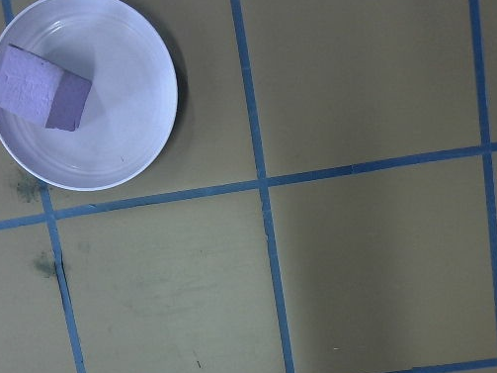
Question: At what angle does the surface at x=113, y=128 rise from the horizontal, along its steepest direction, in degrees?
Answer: About 1 deg

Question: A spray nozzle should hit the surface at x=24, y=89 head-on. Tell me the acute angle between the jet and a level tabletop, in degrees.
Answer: About 89 deg

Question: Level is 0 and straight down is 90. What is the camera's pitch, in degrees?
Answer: About 86 deg

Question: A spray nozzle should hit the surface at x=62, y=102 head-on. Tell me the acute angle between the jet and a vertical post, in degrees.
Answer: About 86 deg

